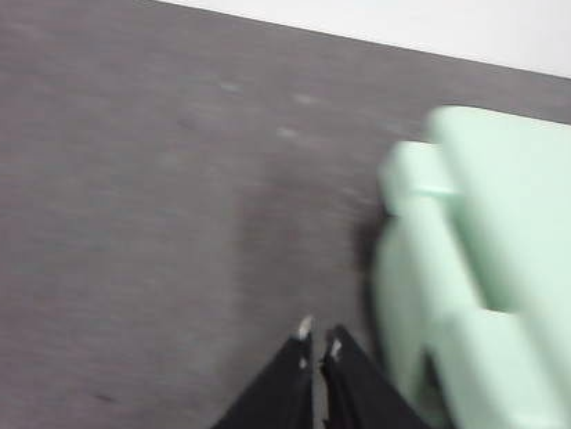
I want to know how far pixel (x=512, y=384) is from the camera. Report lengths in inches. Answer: around 7.5 in
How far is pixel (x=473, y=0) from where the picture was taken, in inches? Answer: around 27.1 in
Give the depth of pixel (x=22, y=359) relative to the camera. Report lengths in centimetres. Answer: around 26.3 cm
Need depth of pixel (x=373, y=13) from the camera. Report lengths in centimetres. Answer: around 69.4 cm
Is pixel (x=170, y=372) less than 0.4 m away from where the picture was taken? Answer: yes
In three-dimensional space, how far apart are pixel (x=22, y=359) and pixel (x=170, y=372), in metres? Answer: around 0.059 m
